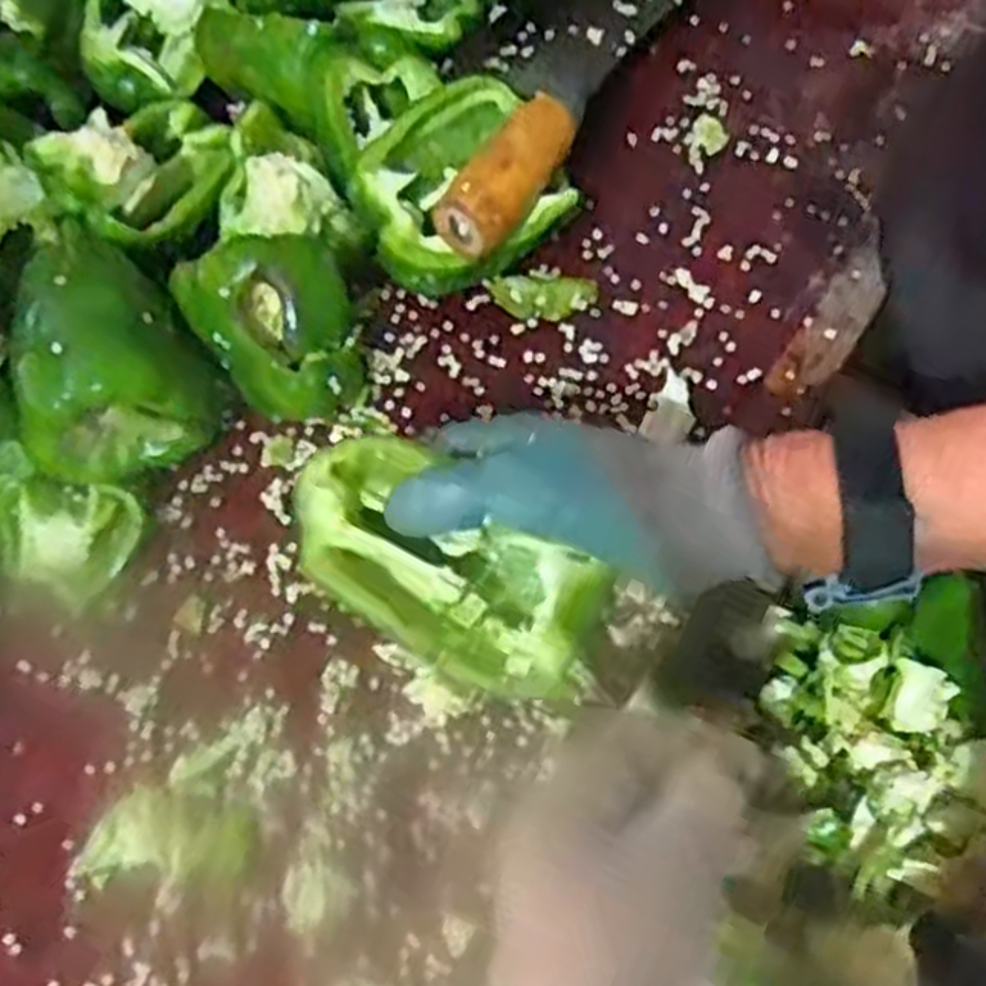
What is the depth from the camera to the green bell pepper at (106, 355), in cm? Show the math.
Edges: (78, 225), (78, 484)
Physical size parallel to the image plane ≈ 11.1 cm
Size in pixels = 484 - 225 = 259 px
Focal length ≈ 1060 px
Depth = focal length × physical size / size in pixels = 1060 × 11.1 / 259 = 45.4 cm
